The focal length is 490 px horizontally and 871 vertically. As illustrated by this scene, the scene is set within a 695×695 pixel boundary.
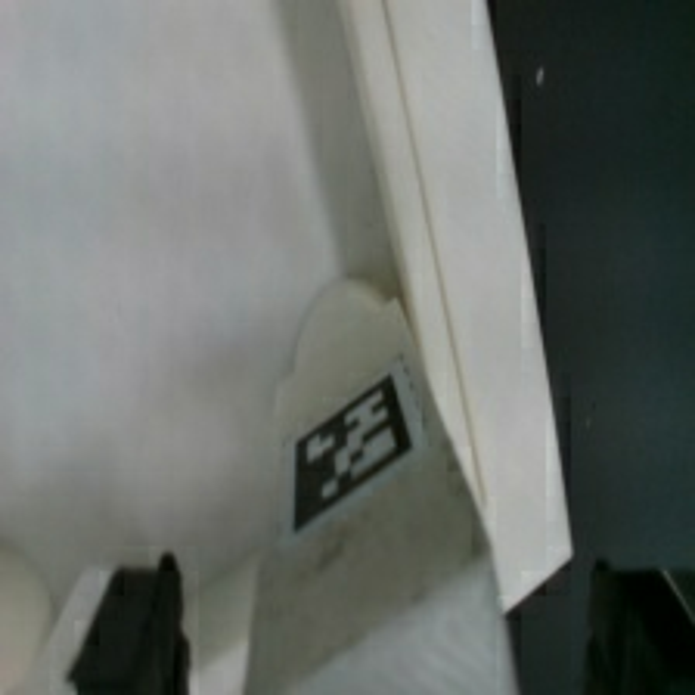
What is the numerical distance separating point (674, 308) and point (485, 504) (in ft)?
0.27

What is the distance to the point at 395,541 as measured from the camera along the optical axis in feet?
0.22

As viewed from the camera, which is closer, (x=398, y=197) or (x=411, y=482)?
(x=411, y=482)

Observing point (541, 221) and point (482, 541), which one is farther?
point (541, 221)

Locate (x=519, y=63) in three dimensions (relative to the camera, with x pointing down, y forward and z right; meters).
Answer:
(-0.045, 0.141, 0.048)

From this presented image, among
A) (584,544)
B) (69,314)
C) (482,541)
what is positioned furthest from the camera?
(584,544)

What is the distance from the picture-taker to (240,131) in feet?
0.44

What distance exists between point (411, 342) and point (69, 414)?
10.1 cm

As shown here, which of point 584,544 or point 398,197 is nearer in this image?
point 398,197

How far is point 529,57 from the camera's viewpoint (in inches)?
5.55

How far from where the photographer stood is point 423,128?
11.2 centimetres

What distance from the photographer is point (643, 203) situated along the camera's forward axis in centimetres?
15.3

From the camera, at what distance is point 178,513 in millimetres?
149

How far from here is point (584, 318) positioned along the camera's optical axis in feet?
0.51

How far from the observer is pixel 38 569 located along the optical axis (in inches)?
5.81

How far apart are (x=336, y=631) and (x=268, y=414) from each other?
0.292 feet

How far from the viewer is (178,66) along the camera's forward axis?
0.13 metres

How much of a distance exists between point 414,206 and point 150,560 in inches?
3.98

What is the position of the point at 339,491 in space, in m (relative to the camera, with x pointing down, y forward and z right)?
(0.014, 0.080, -0.002)

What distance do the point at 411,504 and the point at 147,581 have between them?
0.04 m

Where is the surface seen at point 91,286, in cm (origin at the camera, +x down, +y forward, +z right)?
(-0.8, 13.5, -7.2)

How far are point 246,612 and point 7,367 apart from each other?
7.7 centimetres

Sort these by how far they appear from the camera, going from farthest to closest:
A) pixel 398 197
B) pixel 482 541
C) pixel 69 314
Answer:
pixel 69 314 → pixel 398 197 → pixel 482 541
